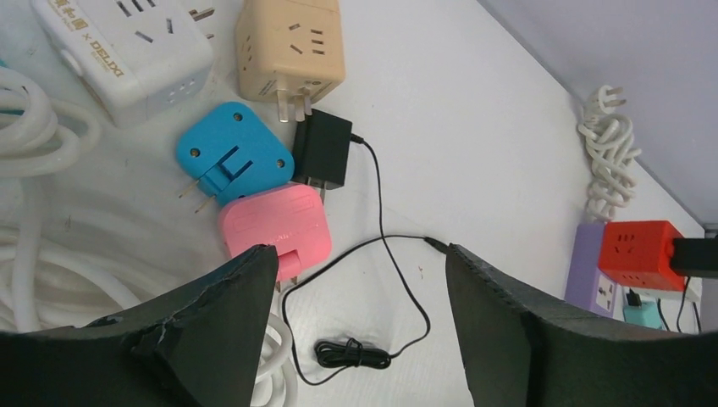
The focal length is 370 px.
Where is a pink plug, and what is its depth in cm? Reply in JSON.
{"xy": [278, 218], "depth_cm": 22.8}
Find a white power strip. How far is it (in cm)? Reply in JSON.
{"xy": [133, 46], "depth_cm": 18.1}
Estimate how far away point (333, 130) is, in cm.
26.6
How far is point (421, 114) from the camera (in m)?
0.340
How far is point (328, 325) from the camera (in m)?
0.271
